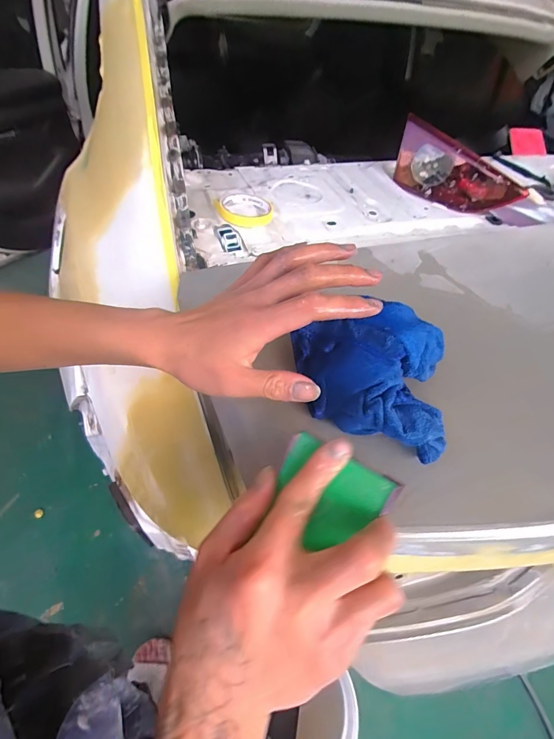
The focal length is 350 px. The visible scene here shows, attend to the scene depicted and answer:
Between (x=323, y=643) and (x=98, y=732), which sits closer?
(x=323, y=643)

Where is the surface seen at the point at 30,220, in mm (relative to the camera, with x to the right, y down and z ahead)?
(-902, -545, 1287)

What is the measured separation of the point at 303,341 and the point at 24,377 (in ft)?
5.49

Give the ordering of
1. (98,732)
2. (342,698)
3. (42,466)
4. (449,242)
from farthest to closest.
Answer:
1. (42,466)
2. (342,698)
3. (449,242)
4. (98,732)

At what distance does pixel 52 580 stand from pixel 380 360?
1.40 m

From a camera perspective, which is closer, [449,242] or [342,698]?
[449,242]

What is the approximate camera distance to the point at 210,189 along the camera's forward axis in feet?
2.12

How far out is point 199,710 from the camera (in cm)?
18.4

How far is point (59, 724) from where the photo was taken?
1.024ft

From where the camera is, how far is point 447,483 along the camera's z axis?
26.0cm

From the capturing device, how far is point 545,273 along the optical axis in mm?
450

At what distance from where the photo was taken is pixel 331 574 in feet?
0.58

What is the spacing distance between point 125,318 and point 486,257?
0.46 m

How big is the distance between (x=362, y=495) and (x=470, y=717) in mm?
1261

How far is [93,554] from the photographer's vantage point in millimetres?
1204

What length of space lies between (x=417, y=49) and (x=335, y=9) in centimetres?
122.2

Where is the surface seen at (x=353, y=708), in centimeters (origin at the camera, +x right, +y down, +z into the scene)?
(17.2, 76.1, 78.9)

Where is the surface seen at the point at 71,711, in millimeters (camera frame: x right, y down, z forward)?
(-194, 322, 332)

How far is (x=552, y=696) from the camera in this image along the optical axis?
1113mm

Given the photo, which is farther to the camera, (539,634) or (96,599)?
(96,599)

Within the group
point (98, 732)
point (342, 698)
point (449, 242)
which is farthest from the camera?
point (342, 698)

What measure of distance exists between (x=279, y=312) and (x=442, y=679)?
45.5 centimetres

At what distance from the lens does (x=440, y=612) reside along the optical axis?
1.143ft
